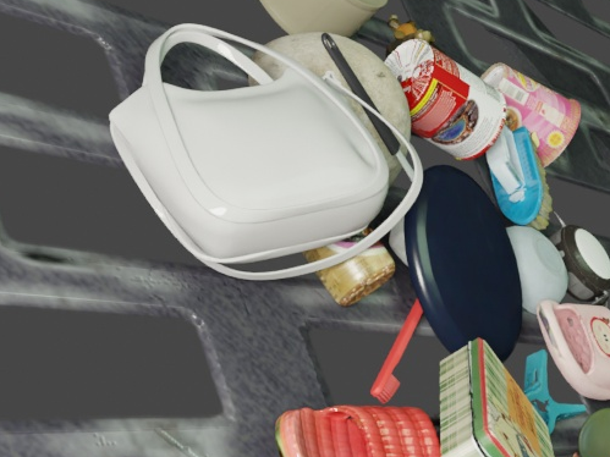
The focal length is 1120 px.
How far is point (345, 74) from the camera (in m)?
1.00
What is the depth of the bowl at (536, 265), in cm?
120.5
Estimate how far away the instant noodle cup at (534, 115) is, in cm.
133.3
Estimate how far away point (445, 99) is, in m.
1.14
